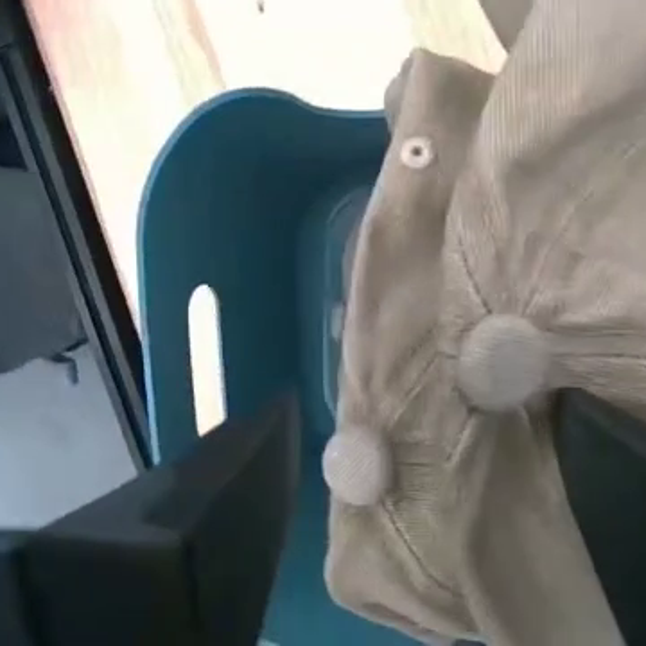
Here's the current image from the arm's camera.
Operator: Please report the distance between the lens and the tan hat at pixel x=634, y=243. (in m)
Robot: 0.110 m
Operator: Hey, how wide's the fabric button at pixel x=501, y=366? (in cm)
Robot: 1.6 cm
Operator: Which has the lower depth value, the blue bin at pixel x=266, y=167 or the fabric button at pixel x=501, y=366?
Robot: the fabric button
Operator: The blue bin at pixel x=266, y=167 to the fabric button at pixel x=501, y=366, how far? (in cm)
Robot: 15.1 cm
